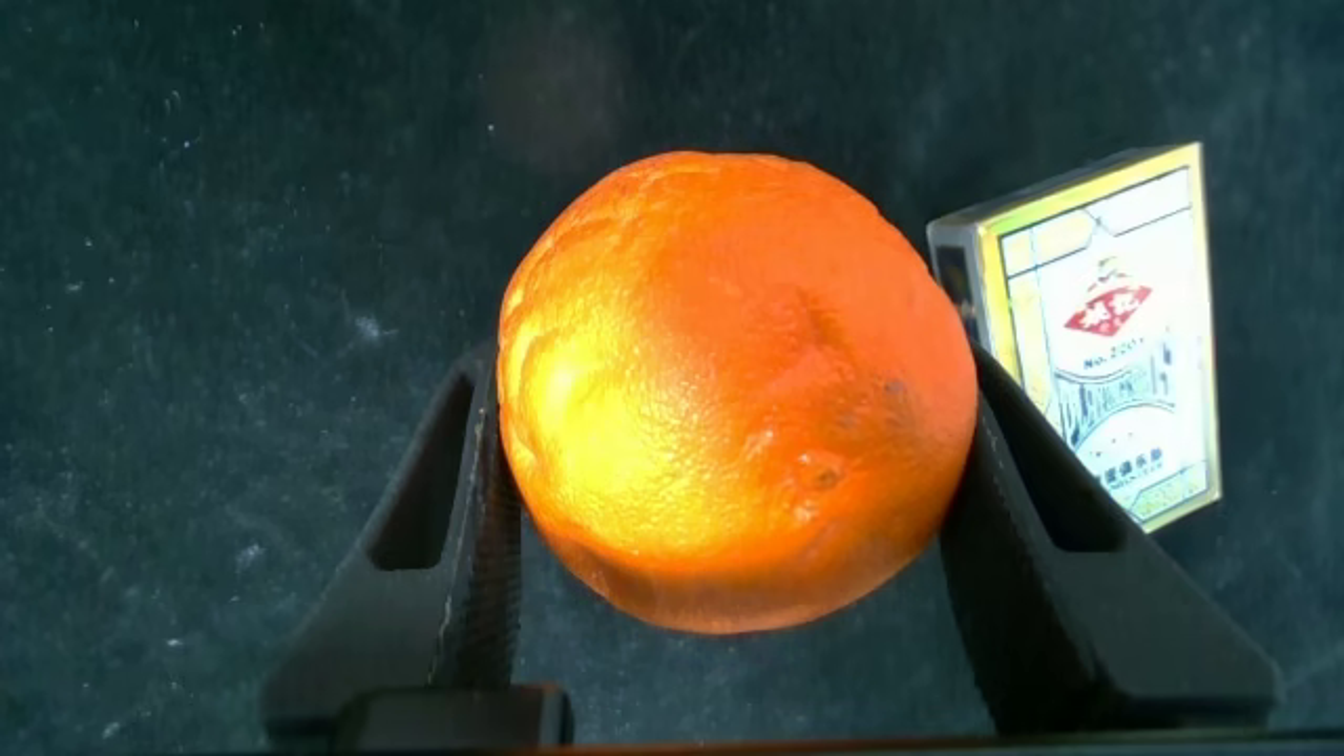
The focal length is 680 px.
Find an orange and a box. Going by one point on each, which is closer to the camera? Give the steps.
Orange: pixel (740, 370), depth ~ 7.7 cm
Box: pixel (1072, 261), depth ~ 15.4 cm
Comparison: 7.7 < 15.4
Closer: orange
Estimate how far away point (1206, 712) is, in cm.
6.3
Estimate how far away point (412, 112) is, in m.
0.13
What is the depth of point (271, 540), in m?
0.14
